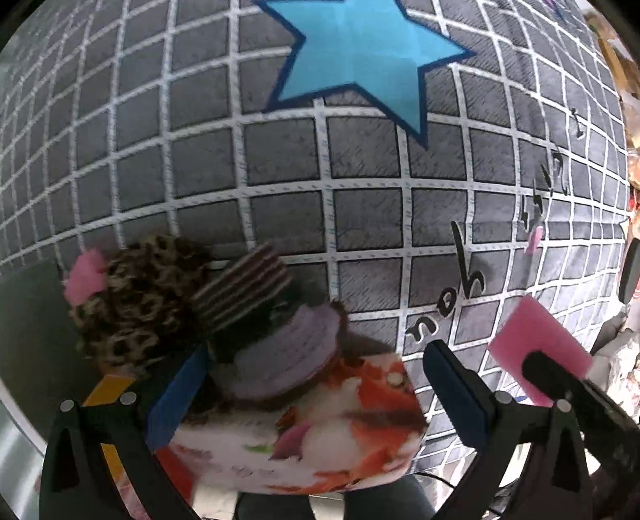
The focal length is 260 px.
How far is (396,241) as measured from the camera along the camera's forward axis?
0.455 feet

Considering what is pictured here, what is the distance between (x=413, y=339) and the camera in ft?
0.529

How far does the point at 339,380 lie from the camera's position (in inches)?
5.40

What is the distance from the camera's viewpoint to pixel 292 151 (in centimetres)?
12.2

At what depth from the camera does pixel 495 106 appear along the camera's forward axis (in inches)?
4.46

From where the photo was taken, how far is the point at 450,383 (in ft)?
0.267

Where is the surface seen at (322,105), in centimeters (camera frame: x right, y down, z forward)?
(0.1, -8.0, 11.5)

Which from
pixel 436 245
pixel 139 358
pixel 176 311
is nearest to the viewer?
pixel 139 358

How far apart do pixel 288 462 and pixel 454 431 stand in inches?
7.99

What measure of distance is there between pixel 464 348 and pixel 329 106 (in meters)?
0.191

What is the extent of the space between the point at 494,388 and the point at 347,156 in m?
0.253

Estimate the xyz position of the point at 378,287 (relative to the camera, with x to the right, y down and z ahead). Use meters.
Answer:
(0.035, 0.016, 0.147)

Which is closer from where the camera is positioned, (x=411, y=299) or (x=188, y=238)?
(x=188, y=238)

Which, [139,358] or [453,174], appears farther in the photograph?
[453,174]

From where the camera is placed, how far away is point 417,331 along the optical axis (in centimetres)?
15.9

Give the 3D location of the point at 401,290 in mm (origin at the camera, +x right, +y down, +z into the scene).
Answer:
(49, 18, 148)

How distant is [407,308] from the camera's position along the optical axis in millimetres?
153

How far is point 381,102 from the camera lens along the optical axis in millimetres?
115

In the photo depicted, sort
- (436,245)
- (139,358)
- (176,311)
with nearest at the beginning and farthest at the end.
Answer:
(139,358) < (176,311) < (436,245)

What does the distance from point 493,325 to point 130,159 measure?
0.278 meters

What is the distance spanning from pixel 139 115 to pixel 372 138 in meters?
0.137

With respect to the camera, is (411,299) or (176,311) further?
(411,299)

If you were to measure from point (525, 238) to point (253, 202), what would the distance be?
18.5cm
